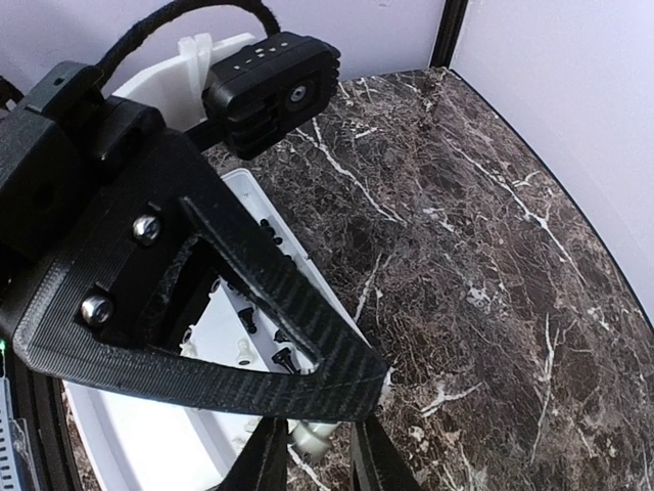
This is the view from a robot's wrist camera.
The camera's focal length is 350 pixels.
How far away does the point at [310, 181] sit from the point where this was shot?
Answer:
Roughly 424 millimeters from the viewpoint.
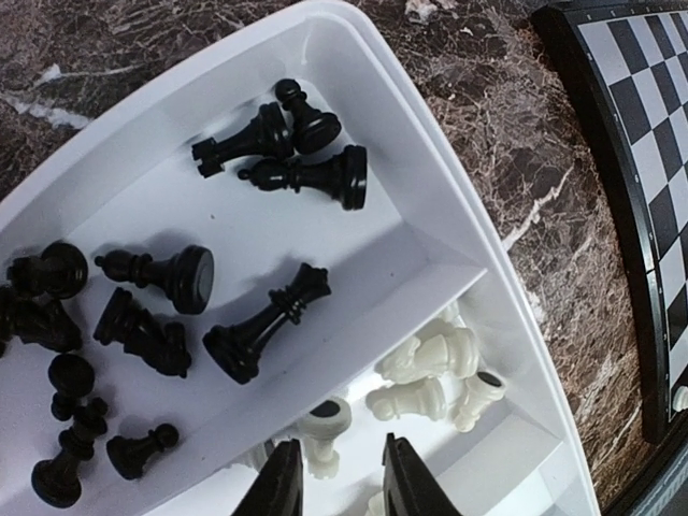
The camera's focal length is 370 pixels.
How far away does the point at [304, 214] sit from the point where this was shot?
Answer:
Roughly 113 millimeters from the viewpoint.
